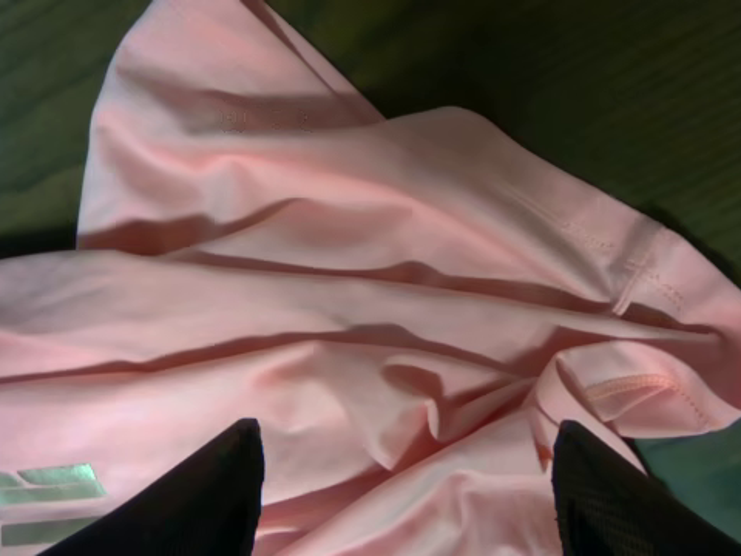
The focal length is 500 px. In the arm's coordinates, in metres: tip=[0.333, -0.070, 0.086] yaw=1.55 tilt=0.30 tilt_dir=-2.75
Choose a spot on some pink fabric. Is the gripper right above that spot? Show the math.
Pink fabric: pixel (375, 288)
Spot straight below the gripper: (439, 332)
Offset right in the picture ≈ -0.023 m
Offset up in the picture ≈ 0.016 m
Picture right, in the arm's axes = (cos(yaw), sin(yaw)) = (cos(1.55), sin(1.55)) = (0.021, 1.000)
Picture up, in the arm's axes = (-sin(yaw), cos(yaw)) = (-1.000, 0.021)
Move = offset right * picture right + offset up * picture up = -0.023 * (0.021, 1.000) + 0.016 * (-1.000, 0.021) = (-0.016, -0.023) m
Goal = tip + move = (0.333, -0.070) + (-0.016, -0.023) = (0.317, -0.093) m
Length of the move = sqrt((-0.016)^2 + (-0.023)^2) = 0.028 m
Lined up (within 0.02 m)? 0.028 >= 0.02, so no
